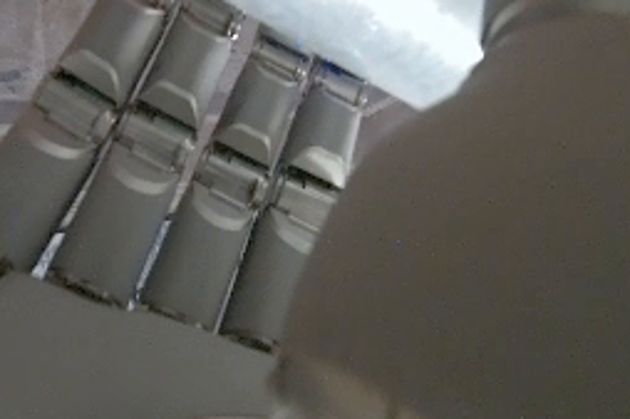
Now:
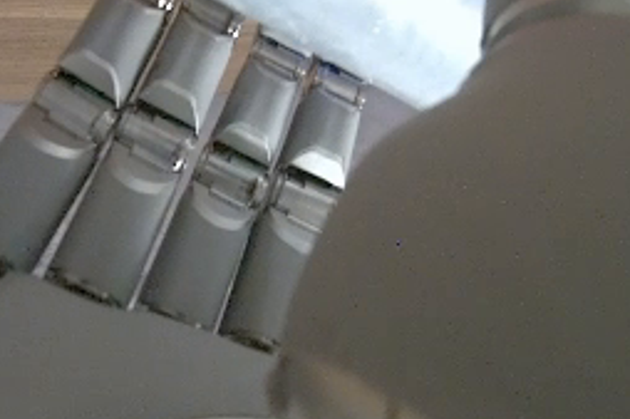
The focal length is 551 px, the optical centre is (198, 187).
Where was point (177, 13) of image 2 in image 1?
moved
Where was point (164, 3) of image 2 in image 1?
moved
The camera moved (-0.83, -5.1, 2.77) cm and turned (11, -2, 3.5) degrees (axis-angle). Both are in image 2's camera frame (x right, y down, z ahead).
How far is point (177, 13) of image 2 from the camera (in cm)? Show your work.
In image 1: it moved, so can't triangulate
Depth by eye ≈ 11.5 cm
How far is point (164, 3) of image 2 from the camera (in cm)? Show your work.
In image 1: it moved, so can't triangulate
Depth by eye ≈ 11.4 cm
